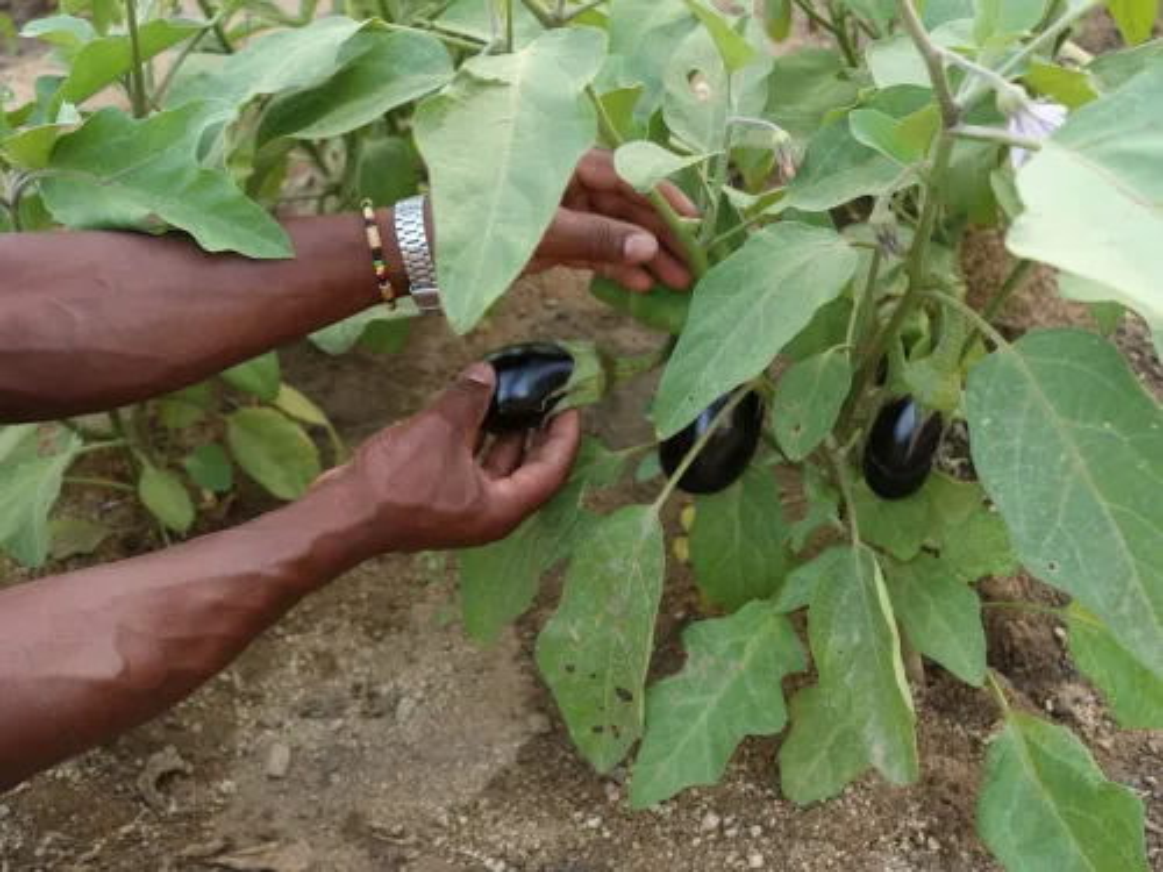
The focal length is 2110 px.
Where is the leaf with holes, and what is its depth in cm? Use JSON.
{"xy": [605, 633], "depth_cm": 118.0}
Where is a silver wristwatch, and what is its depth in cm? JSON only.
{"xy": [417, 254], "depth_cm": 118.3}
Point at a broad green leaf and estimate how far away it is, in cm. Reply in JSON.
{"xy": [503, 161], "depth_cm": 96.1}
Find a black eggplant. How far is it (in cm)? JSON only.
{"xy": [717, 447], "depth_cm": 120.4}
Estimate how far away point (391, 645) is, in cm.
140.5
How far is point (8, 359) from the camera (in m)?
1.131
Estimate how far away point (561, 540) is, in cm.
124.3
